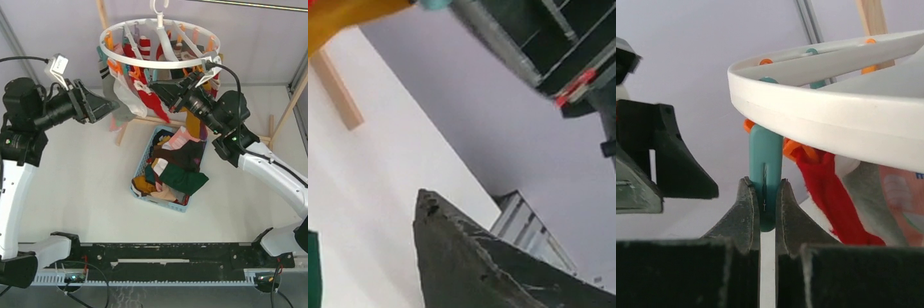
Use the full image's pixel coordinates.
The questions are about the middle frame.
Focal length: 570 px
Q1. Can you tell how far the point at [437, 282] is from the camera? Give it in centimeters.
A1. approximately 12.6 cm

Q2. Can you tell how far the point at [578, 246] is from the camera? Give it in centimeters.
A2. approximately 101.7 cm

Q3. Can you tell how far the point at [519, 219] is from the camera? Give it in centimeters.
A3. approximately 98.2 cm

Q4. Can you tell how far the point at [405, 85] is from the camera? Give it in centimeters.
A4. approximately 98.5 cm

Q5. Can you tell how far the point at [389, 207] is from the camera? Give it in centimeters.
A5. approximately 78.0 cm

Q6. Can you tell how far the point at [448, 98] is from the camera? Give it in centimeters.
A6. approximately 97.2 cm

